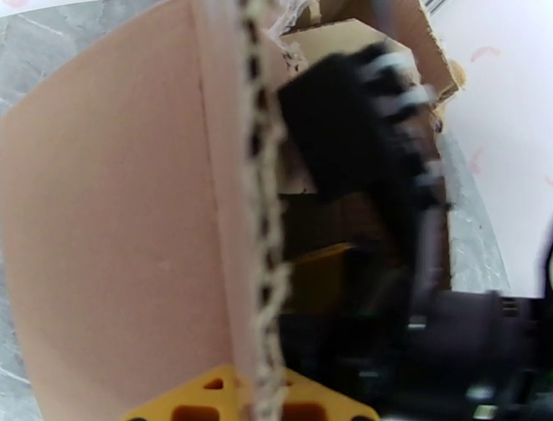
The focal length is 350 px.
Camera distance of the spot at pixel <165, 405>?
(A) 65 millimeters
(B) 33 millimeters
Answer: (A)
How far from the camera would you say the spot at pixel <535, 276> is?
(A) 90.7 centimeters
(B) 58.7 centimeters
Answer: (B)
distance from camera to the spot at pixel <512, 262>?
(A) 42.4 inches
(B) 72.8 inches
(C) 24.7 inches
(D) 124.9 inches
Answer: (C)
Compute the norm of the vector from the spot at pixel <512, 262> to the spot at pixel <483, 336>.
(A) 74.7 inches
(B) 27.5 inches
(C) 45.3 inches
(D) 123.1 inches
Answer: (B)
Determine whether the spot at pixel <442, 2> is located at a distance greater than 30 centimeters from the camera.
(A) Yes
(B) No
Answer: (A)
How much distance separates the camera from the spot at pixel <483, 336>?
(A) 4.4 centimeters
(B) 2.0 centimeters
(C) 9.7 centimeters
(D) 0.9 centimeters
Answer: (C)
